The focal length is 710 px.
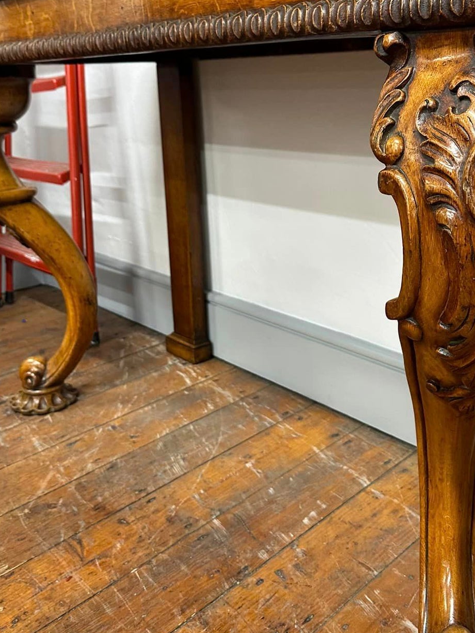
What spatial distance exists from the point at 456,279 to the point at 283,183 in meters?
0.92

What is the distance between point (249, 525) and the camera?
1120mm

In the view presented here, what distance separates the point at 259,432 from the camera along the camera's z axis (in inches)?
54.9

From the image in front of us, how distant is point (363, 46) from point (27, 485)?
3.12 feet

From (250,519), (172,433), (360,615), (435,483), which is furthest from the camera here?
(172,433)

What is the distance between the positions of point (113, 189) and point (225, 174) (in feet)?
1.76

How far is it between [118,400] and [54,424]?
0.49 ft

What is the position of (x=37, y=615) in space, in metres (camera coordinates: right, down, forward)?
(-0.27, 0.40, 0.96)

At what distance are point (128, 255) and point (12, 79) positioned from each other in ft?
2.47

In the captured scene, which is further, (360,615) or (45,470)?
(45,470)

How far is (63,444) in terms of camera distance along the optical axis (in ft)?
4.60

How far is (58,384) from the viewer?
1563mm

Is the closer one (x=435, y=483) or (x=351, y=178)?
(x=435, y=483)

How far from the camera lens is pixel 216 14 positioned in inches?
29.3

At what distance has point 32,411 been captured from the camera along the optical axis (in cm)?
153

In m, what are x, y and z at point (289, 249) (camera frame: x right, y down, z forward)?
(0.11, -0.14, 1.50)

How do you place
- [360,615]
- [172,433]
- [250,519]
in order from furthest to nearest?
[172,433] > [250,519] > [360,615]

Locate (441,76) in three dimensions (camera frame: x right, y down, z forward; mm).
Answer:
(165, -195, 560)

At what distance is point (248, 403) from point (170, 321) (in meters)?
0.48

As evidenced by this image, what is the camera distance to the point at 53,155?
230 cm

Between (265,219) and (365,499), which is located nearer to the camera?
(365,499)

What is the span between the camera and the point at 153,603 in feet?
3.18

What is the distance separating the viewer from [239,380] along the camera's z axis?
5.33 feet
